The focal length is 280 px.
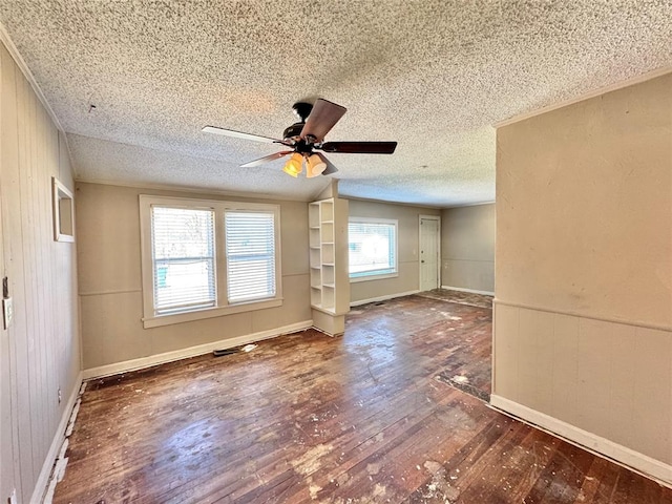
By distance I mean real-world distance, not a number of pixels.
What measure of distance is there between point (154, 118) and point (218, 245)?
1.92 m

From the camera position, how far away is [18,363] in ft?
4.37

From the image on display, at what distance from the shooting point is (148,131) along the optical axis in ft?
7.52

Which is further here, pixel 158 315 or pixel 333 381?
pixel 158 315

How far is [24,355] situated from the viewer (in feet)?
4.62

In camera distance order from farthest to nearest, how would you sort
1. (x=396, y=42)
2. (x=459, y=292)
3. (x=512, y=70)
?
(x=459, y=292)
(x=512, y=70)
(x=396, y=42)

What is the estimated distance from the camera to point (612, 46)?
1.35 m

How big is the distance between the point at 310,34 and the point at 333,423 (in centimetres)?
249

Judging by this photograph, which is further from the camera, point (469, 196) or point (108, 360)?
point (469, 196)

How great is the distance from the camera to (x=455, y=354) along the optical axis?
3.41 m

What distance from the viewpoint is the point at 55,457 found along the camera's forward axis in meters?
1.80

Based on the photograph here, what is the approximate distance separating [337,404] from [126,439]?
1590mm

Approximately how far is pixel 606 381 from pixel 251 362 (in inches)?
125

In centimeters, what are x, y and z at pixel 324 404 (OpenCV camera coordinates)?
(-10, 133, 240)

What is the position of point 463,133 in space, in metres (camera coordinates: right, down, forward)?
(1.14, -1.05, 2.47)

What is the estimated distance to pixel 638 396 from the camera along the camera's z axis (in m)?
1.70

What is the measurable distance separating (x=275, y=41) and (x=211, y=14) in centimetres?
28

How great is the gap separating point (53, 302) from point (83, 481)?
1162mm

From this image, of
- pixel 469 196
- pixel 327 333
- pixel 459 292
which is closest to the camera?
pixel 327 333

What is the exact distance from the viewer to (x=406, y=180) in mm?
4273

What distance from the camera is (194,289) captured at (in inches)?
142

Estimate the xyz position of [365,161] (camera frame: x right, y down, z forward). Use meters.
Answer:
(0.35, -1.07, 3.24)

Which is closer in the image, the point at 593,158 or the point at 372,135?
the point at 593,158
